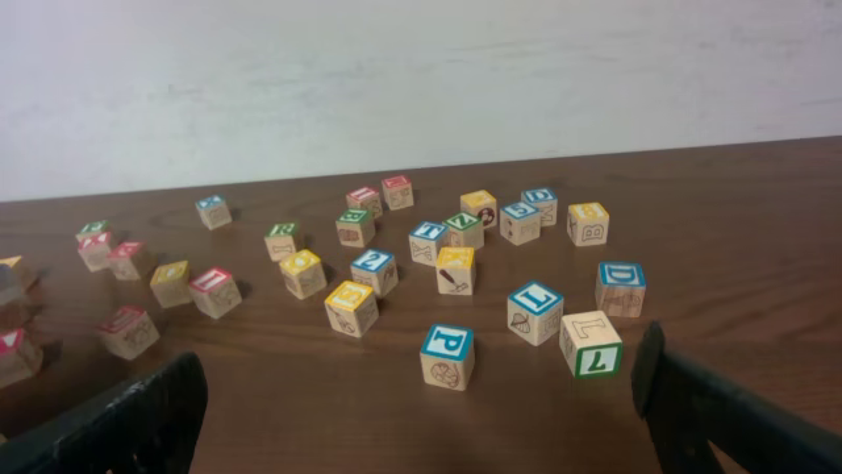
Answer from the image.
how far forward must the claw go to be level with the yellow block at x=303, y=258
Report lengths in inches. Use a full sentence. The fingertips would come level with the yellow block at x=303, y=258 after a forward move of 11.0 inches.
Quick one: lateral offset from the jaws to the yellow block at x=303, y=258 in inches? Use a full sentence. The left/right gap between the gripper fingers and the yellow block at x=303, y=258 measures 4.2 inches to the left.
Should the end effector go left or right so it's aligned with the yellow-faced cube at x=351, y=302? Use a full sentence. To line up with the yellow-faced cube at x=351, y=302, the gripper must shift left.
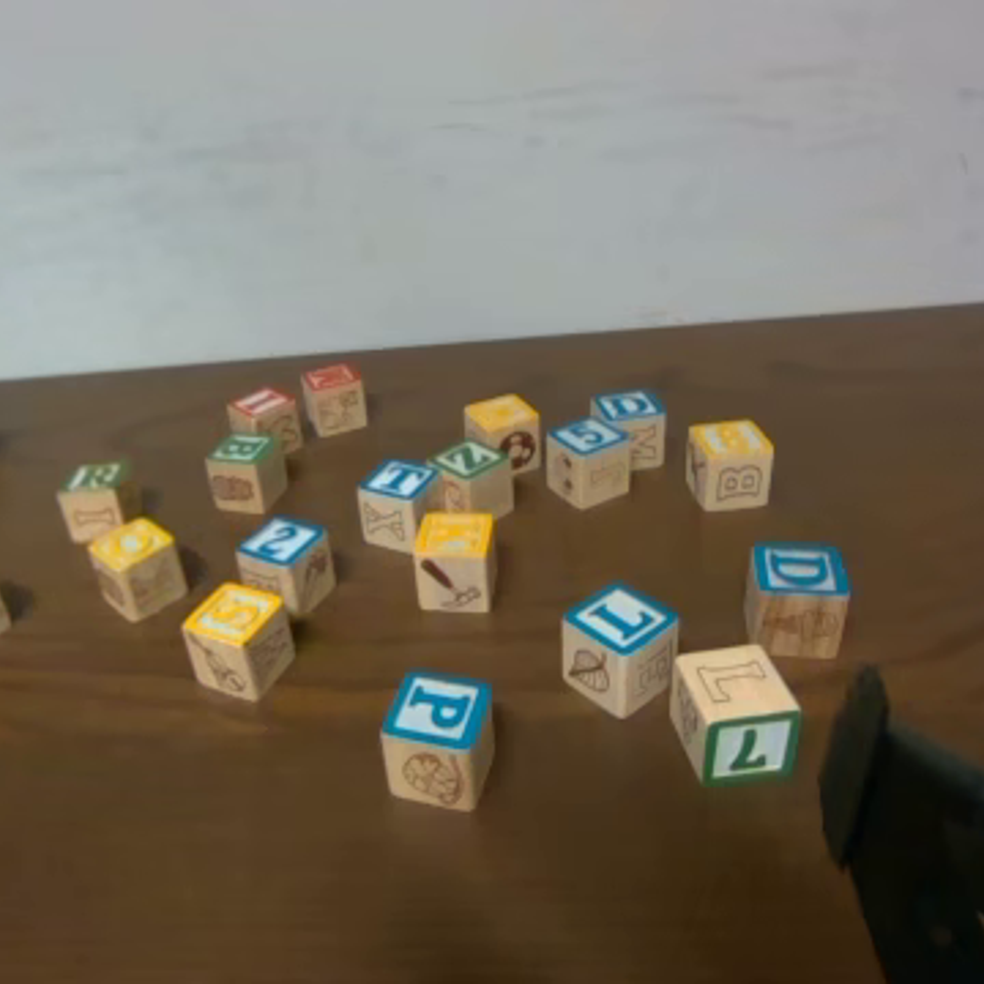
how far forward must the claw go to be level with the yellow block at x=143, y=537
Report lengths in inches. Use a full sentence. The fingertips would come level with the yellow block at x=143, y=537 after a forward move of 11.0 inches.
Quick one: lateral offset from the jaws to the yellow-faced cube at x=239, y=627 in inches? Use a full sentence. The left/right gap between the gripper fingers and the yellow-faced cube at x=239, y=627 measures 2.1 inches to the left.
Should the end effector go left or right so it's aligned with the yellow block at x=143, y=537? Use a full sentence. To line up with the yellow block at x=143, y=537, the gripper must shift left.
